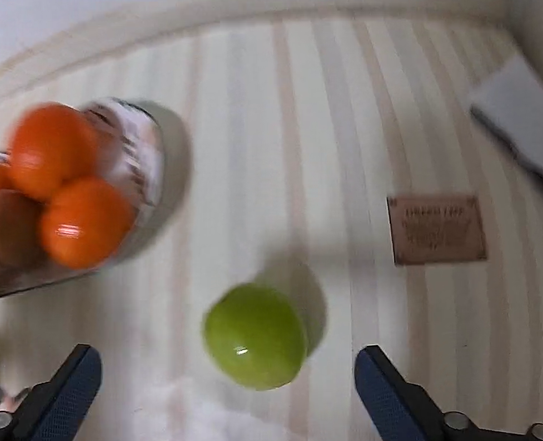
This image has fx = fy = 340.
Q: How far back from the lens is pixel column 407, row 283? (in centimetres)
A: Relative to the camera, pixel column 407, row 283 sits at a depth of 21.2 centimetres.
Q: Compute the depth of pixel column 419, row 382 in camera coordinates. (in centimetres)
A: Pixel column 419, row 382 has a depth from the camera of 19.0 centimetres.
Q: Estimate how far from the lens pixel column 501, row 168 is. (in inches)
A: The range from the camera to pixel column 501, row 168 is 9.1 inches.
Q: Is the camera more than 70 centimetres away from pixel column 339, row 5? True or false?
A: false
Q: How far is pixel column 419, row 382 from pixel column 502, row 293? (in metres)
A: Straight-line distance, pixel column 419, row 382 to pixel column 502, row 293: 0.088 metres.
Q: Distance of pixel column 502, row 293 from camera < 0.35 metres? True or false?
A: true
